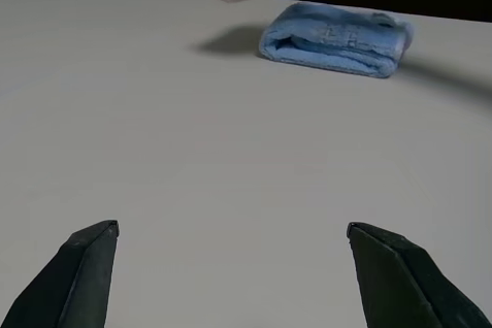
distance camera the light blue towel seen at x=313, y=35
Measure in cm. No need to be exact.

Depth: 52 centimeters.

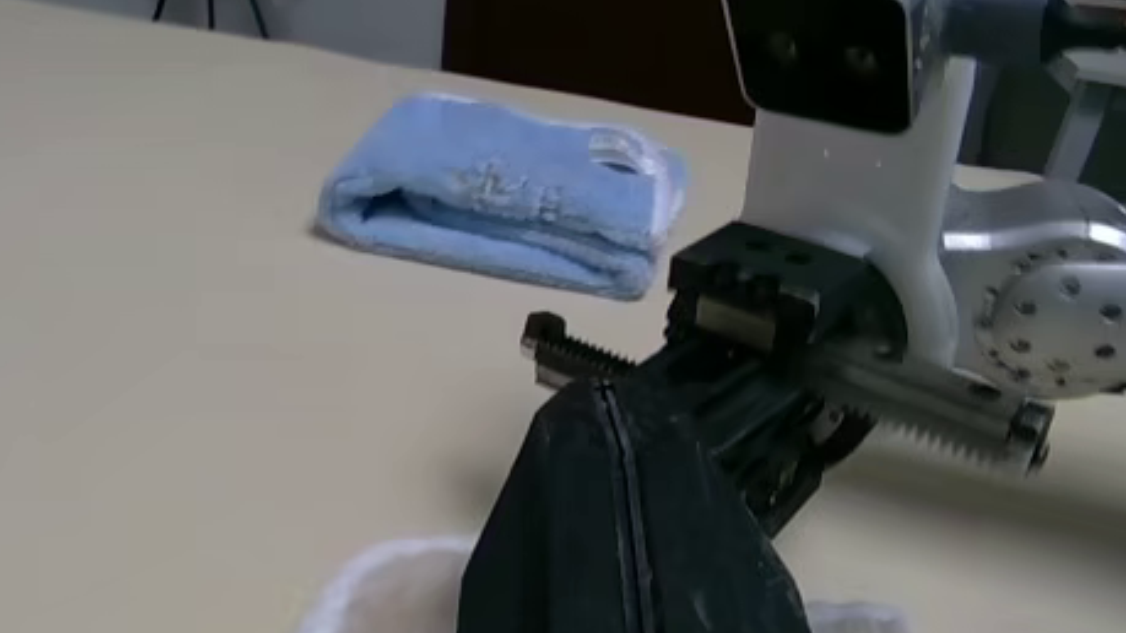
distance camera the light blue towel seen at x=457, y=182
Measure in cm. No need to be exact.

Depth: 46 centimeters.

